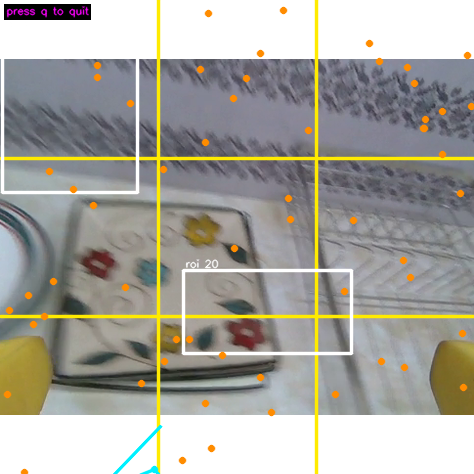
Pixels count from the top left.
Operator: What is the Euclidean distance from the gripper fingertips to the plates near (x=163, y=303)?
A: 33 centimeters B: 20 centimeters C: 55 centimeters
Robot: A: 33 centimeters
